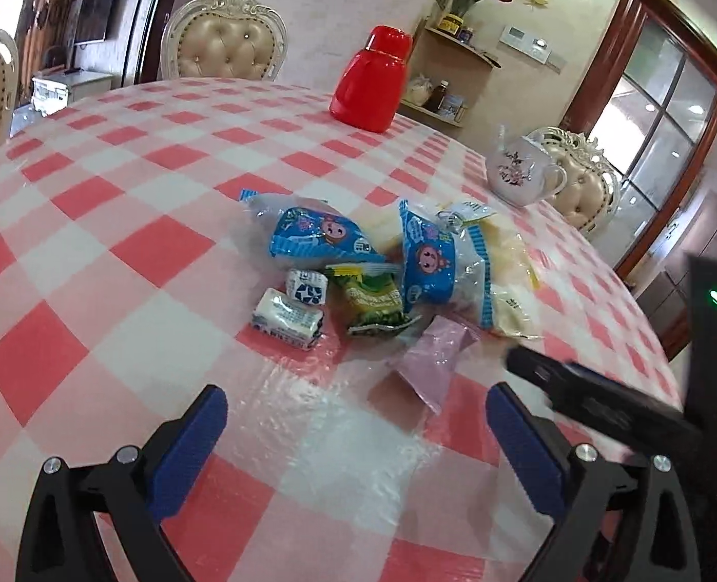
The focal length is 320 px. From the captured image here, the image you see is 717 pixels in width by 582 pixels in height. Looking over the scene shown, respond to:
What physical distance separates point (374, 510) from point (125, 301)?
16.6 centimetres

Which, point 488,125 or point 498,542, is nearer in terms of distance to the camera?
point 498,542

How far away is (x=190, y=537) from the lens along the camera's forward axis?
0.08 metres

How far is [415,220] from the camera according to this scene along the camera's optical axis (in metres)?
0.21

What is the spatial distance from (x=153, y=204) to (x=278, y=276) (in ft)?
0.41

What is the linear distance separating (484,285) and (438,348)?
78 millimetres

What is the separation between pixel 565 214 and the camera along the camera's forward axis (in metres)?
1.15

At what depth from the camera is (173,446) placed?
2.80 inches

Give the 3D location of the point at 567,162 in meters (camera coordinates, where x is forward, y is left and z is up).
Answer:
(1.110, -0.940, 0.586)

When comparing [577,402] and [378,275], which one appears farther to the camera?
[378,275]

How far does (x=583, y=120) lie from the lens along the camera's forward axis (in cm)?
106.3

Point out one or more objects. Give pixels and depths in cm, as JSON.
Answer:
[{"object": "red thermos jug", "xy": [372, 80], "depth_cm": 51.8}, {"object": "pale pink packet", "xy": [433, 359], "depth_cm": 16.8}, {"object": "red-and-white checked tablecloth", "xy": [102, 228], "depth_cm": 16.8}, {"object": "white flowered teapot", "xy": [523, 172], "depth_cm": 53.5}, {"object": "green packet", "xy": [372, 300], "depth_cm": 18.6}]

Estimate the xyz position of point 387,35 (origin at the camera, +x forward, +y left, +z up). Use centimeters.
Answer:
(47.2, -5.7, 50.7)

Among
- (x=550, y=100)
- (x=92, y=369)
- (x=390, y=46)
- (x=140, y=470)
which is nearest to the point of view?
(x=140, y=470)

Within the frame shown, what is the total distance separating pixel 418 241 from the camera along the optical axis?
0.678ft

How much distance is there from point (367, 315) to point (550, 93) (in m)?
1.58

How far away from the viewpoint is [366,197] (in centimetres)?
33.7

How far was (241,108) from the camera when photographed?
46.3cm
